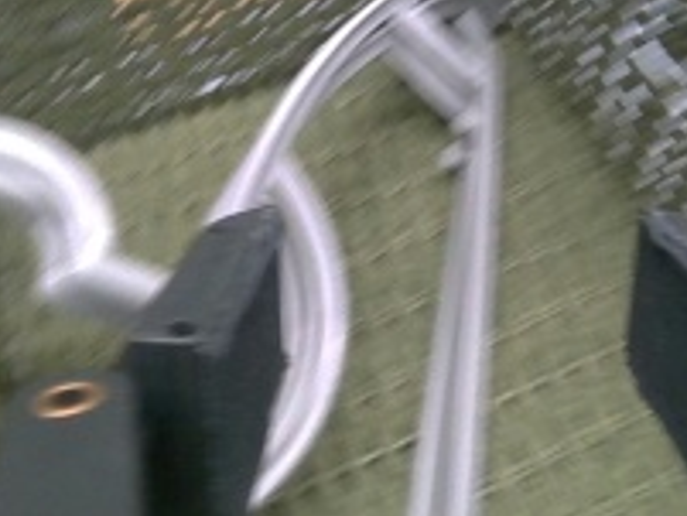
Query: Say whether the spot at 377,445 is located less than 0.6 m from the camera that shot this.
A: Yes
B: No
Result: A
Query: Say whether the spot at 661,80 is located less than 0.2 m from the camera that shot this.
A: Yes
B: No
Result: B
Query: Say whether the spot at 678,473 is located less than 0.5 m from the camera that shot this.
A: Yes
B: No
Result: A
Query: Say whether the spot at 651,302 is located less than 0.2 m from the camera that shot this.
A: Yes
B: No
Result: A
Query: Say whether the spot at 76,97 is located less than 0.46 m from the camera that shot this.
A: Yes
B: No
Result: A
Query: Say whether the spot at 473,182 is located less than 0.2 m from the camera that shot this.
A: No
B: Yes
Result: A
